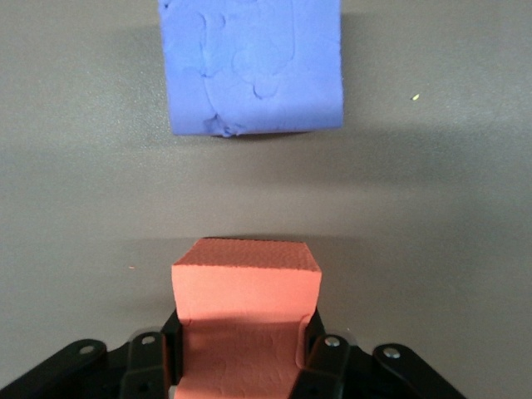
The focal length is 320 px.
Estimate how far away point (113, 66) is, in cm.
16.6
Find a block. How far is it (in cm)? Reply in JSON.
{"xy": [246, 320], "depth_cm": 13.1}
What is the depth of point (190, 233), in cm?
18.3
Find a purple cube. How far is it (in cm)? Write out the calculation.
Location: (253, 65)
Endpoints: (165, 69), (341, 63)
Size in the image = √((341 - 165)² + (69 - 63)²) = 176 px
Real size ≈ 6.0 cm
Distance = focal length · real size / size in the image = 320 · 6.0 / 176 = 10.9 cm
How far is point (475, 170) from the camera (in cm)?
17.2
